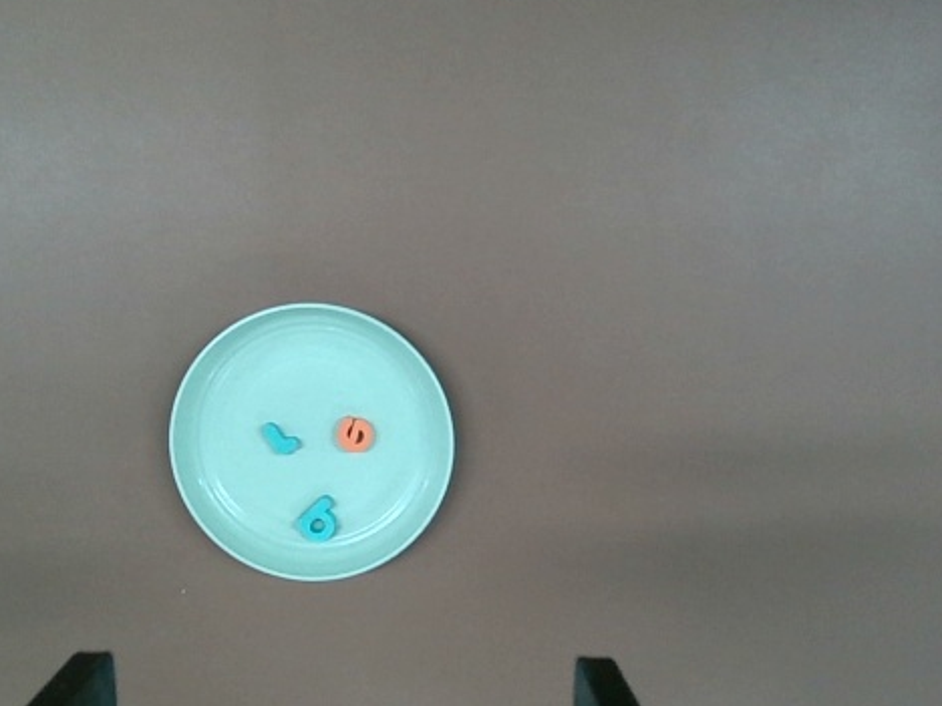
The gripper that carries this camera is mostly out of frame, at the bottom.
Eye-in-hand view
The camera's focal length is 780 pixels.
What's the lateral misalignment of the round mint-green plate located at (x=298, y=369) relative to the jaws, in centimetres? 6.0 cm left, roughly.
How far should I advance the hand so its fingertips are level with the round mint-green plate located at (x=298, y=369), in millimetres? 397 mm more.
